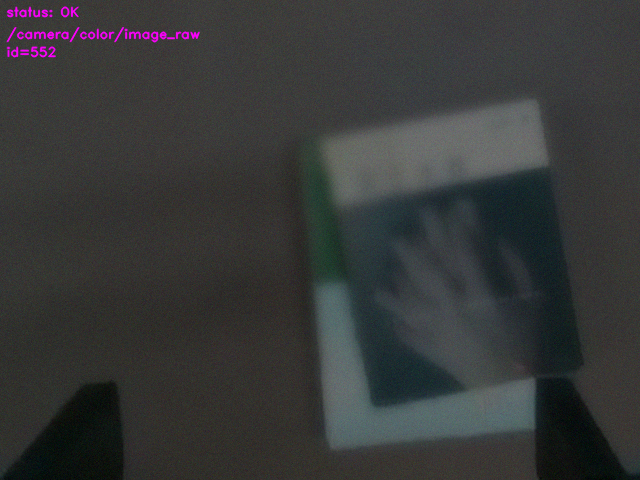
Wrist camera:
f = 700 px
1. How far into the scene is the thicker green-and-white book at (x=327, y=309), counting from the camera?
Somewhere near 540 millimeters.
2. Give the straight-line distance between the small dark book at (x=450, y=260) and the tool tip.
About 383 millimeters straight-line.
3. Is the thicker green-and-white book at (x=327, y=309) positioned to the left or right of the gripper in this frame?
For the thicker green-and-white book at (x=327, y=309), it's left.
